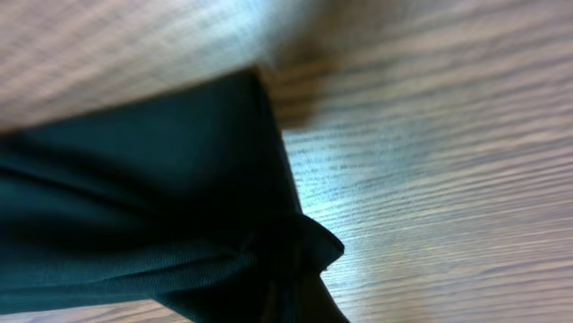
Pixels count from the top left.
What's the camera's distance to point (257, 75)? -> 13.2 centimeters
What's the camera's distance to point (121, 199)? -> 17.7 centimeters
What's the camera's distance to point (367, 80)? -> 12.9 centimeters
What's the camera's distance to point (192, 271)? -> 18.2 centimeters
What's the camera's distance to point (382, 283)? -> 20.9 centimeters
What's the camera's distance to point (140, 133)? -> 15.4 centimeters
